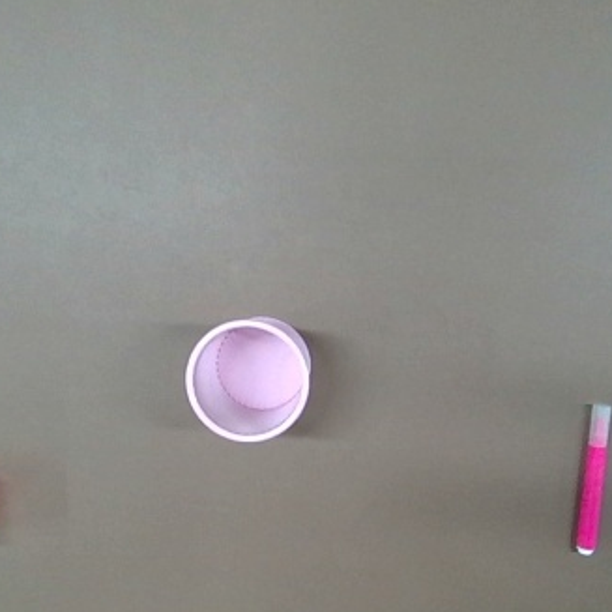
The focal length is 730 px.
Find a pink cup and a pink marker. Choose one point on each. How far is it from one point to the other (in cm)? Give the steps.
Pink cup: pixel (247, 365), depth ≈ 62.0 cm
Pink marker: pixel (601, 412), depth ≈ 61.6 cm
Offset in the image plane ≈ 30.4 cm
Depth offset = 62.0 - 61.6 = 0.4 cm
Distance = √(offset in the image plane² + depth offset²) = √(30.4² + 0.4²) = 30.4 cm
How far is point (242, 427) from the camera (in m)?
0.559
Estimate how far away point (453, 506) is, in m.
0.639
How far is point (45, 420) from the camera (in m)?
0.642
